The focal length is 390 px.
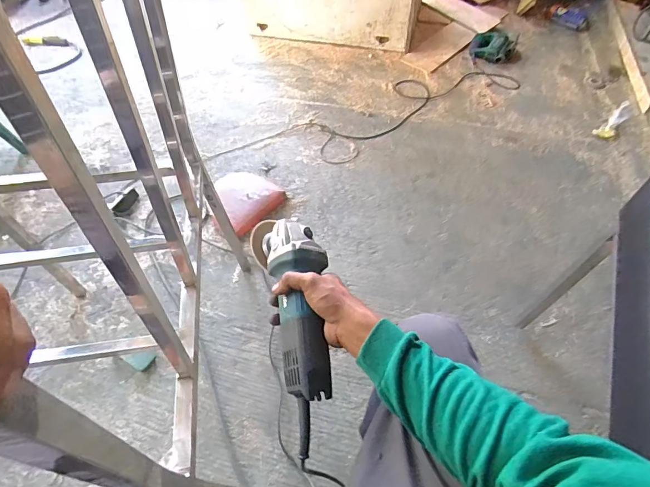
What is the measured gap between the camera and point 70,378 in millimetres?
1054

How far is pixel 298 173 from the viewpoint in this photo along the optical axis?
1479 millimetres

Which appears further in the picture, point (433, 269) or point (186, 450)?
point (433, 269)

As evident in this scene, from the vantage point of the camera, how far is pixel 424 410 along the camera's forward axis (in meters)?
0.40

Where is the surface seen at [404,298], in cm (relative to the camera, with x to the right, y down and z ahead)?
(23.5, 16.3, 115.8)

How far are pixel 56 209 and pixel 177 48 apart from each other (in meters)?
1.17

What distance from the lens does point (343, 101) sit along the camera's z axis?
1.77m

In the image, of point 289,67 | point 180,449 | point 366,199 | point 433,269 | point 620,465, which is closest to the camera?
point 620,465

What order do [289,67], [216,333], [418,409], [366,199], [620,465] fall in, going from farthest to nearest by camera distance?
[289,67] > [366,199] > [216,333] > [418,409] > [620,465]

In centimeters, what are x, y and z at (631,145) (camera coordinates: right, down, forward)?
(126.2, -40.5, 161.5)

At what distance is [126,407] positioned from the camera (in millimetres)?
998

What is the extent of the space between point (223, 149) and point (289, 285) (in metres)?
1.25

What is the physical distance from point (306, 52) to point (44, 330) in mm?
1733

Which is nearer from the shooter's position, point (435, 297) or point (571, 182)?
point (435, 297)

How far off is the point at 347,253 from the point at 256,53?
1408 millimetres

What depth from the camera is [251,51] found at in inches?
84.28

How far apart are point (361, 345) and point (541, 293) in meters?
0.87

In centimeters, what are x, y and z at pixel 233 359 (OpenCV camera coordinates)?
(-24.8, 31.5, 105.7)

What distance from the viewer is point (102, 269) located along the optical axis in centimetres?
124.7

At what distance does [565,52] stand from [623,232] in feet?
6.44

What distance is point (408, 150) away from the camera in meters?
1.57

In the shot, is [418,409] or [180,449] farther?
[180,449]

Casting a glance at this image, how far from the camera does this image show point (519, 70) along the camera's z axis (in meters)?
1.99
